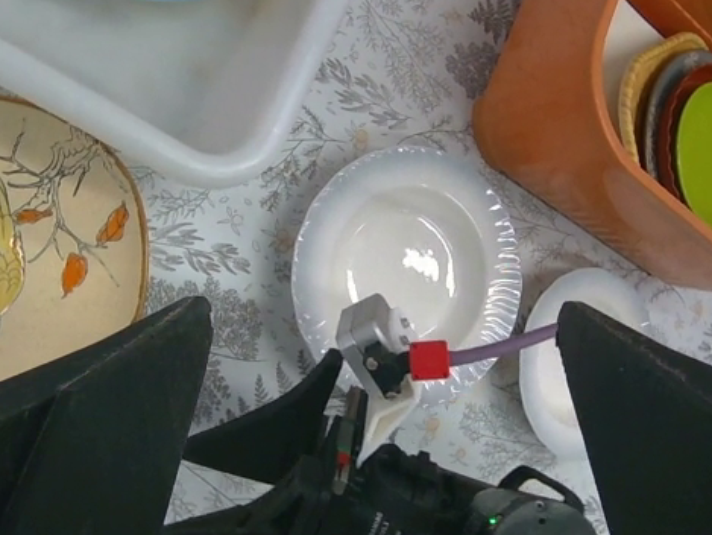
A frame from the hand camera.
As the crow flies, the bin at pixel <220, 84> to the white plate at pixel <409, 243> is 0.195 m.
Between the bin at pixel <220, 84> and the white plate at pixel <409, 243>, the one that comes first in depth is the bin.
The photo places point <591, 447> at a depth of 0.125 m.
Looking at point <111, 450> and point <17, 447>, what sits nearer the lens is point <17, 447>.
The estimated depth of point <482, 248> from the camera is 0.516 m.
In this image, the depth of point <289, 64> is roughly 0.335 m.
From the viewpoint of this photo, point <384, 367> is 0.286 m away.
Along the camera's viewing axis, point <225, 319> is 0.449 m out.
